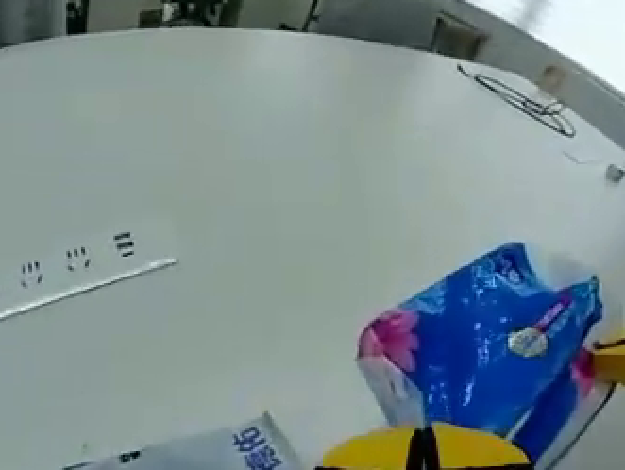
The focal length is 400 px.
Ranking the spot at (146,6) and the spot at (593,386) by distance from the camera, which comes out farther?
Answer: the spot at (146,6)
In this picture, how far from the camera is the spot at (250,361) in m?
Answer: 0.248 metres
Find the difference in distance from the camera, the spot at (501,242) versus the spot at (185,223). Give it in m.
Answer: 0.093 metres
